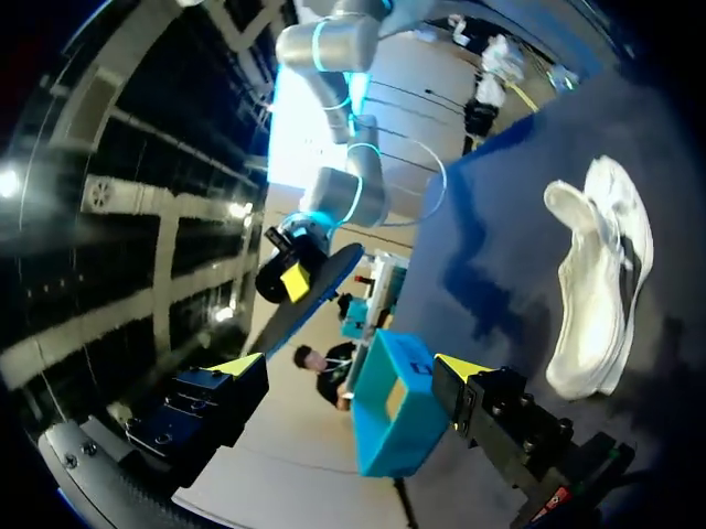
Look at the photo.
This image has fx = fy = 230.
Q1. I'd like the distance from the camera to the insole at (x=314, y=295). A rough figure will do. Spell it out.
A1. twenty centimetres

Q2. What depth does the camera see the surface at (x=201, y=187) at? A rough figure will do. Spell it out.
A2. three hundred fifty-nine centimetres

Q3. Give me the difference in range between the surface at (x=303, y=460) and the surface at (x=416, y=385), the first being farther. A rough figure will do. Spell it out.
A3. one hundred eight centimetres

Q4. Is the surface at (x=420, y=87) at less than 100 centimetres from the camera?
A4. no

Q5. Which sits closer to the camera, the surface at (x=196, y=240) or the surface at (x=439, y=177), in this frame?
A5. the surface at (x=439, y=177)

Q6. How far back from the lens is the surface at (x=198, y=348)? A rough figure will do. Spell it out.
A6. four hundred forty centimetres

